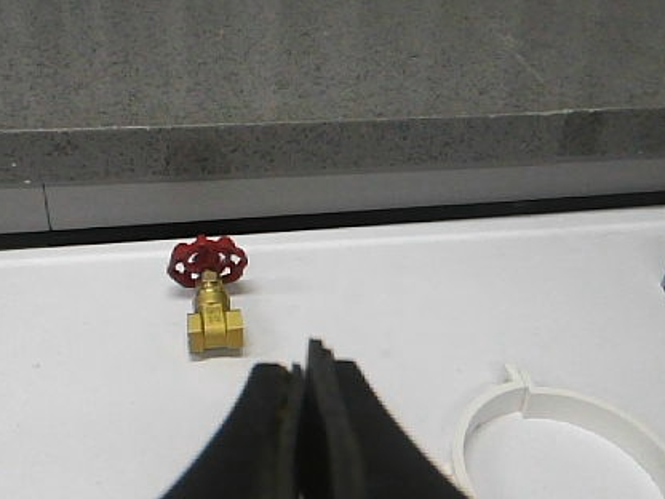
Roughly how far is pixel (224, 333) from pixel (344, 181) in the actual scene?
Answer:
~16.2 centimetres
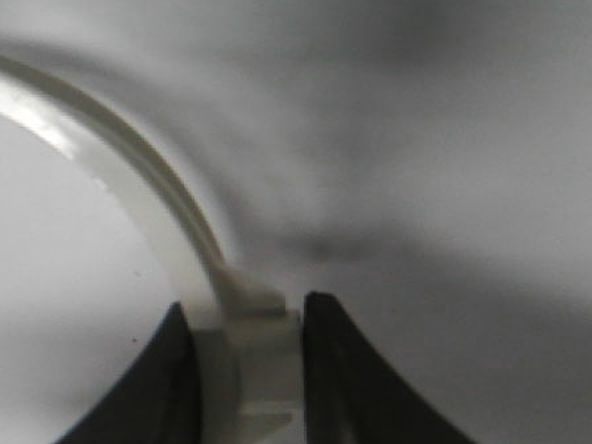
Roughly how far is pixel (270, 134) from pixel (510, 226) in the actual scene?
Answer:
~5.4 centimetres
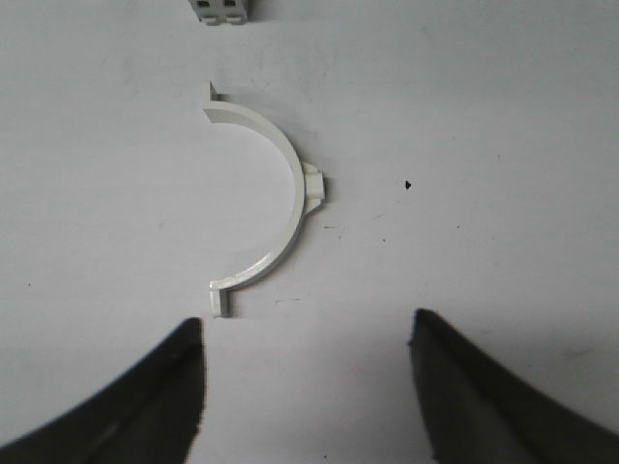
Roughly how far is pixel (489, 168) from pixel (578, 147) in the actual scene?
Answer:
~5.8 centimetres
